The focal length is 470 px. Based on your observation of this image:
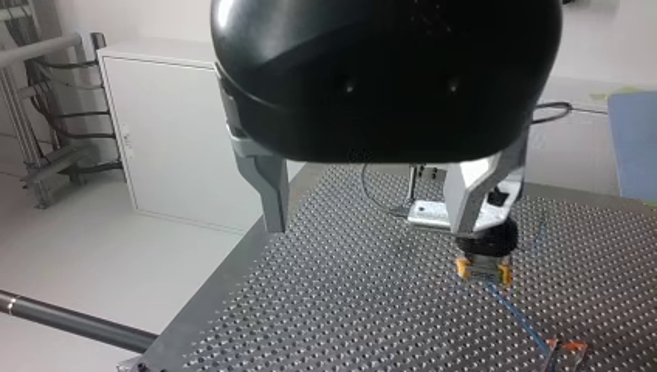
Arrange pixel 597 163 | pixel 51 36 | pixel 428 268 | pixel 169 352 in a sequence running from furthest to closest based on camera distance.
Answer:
pixel 51 36 → pixel 597 163 → pixel 428 268 → pixel 169 352

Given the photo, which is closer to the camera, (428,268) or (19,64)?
(428,268)

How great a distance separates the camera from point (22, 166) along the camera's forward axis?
2269 mm

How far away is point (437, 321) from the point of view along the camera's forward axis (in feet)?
2.127

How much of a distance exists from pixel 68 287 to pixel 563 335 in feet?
5.416

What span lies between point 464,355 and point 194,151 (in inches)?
58.03

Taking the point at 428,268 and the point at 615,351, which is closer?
the point at 615,351

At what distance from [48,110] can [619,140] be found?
2230 mm

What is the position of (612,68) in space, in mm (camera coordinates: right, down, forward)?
(852, -403, 1443)

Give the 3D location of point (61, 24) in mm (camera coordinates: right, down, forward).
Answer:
(-1156, -750, 2000)

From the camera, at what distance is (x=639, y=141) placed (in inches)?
46.37

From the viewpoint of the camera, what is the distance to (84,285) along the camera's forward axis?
1702 millimetres

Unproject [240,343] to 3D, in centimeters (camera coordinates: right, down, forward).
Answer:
(-11.9, 18.3, 60.5)

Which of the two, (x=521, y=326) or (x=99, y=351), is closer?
(x=521, y=326)

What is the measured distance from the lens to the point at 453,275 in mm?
735

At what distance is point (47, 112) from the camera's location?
83.78 inches

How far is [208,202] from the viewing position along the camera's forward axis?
194.3 cm

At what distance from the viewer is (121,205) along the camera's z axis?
217.2 cm

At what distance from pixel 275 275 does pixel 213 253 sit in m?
1.219

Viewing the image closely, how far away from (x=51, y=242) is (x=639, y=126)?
2.079m

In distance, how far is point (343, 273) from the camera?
2.395 feet

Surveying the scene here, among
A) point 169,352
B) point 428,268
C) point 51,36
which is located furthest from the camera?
point 51,36

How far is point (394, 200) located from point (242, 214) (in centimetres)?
110.4
